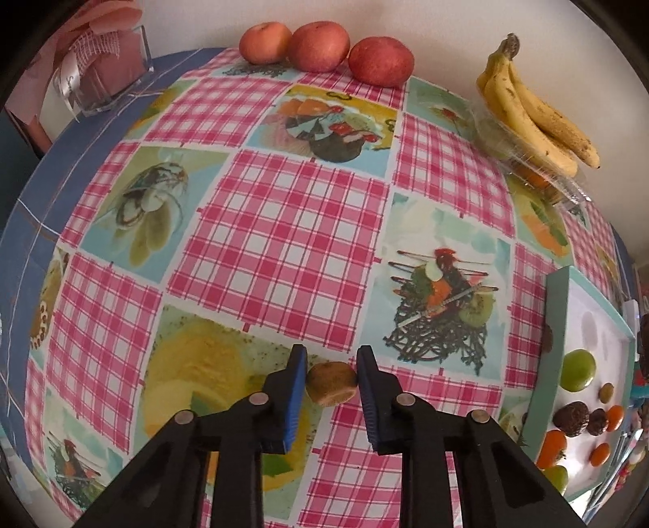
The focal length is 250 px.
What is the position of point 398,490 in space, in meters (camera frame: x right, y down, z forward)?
(0.045, 0.131, 0.116)

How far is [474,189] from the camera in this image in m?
0.181

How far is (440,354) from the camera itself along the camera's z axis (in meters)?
0.144

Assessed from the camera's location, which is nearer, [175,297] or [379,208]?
[175,297]

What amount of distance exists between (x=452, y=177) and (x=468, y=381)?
0.163m

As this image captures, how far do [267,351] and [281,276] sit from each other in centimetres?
4.5

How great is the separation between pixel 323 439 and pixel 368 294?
0.091 m

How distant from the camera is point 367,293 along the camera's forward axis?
0.150 metres

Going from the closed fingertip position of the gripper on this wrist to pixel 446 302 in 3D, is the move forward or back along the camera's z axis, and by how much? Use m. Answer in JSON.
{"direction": "forward", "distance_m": 0.023}

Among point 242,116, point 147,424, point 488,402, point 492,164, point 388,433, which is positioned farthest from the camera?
point 492,164

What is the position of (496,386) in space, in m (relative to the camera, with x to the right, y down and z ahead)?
(0.123, 0.073, 0.141)

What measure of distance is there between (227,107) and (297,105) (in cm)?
7.0

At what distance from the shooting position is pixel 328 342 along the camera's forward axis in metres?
0.139

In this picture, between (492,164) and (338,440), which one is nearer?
(338,440)

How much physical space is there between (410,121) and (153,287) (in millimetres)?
267

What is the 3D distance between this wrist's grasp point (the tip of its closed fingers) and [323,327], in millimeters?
15

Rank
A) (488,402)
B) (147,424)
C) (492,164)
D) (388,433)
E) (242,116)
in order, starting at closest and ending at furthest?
(388,433)
(147,424)
(488,402)
(242,116)
(492,164)

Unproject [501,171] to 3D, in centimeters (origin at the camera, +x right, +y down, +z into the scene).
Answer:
(18.9, -12.5, 20.3)

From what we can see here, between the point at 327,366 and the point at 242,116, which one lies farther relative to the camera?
the point at 242,116

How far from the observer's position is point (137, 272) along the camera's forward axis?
0.135 meters

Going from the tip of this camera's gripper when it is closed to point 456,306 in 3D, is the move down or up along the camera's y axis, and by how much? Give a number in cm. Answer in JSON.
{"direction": "up", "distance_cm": 2.1}

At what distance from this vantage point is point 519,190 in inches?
7.74

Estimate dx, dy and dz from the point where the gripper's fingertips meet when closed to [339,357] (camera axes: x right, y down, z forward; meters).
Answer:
(0.006, 0.006, 0.007)

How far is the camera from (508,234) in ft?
0.566

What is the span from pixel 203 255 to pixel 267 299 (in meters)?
0.052

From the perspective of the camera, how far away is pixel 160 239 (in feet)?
0.470

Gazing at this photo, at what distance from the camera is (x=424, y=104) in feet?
0.733
